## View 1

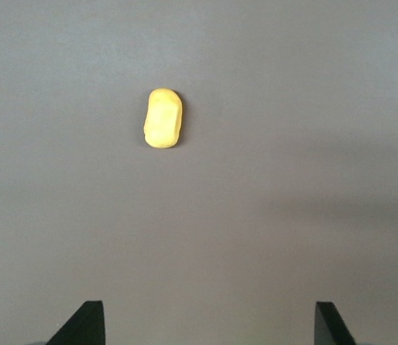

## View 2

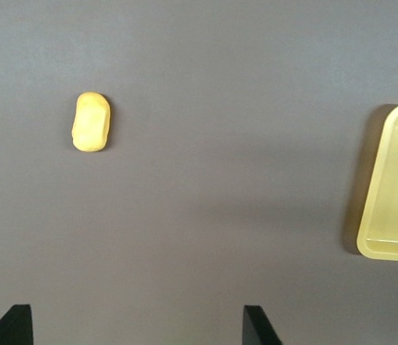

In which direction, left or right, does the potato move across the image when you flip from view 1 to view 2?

left

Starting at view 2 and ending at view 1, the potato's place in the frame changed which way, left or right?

right

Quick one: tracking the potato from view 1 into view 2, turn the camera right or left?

left

